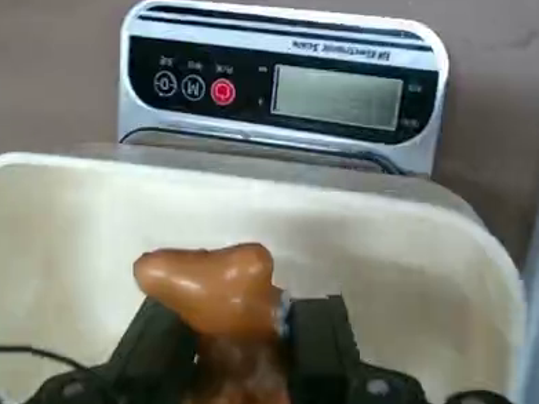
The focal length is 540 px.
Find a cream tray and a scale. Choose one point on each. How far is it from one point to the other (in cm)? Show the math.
Cream tray: at (18, 244), depth ≈ 22.0 cm
Scale: at (290, 86), depth ≈ 23.2 cm
Offset across the image ≈ 13.1 cm
Depth offset = 23.2 - 22.0 = 1.2 cm
Total distance = √(offset across the image² + depth offset²) = √(13.1² + 1.2²) = 13.2 cm
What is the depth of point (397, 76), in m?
0.219
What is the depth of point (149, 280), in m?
0.124
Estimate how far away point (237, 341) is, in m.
0.127
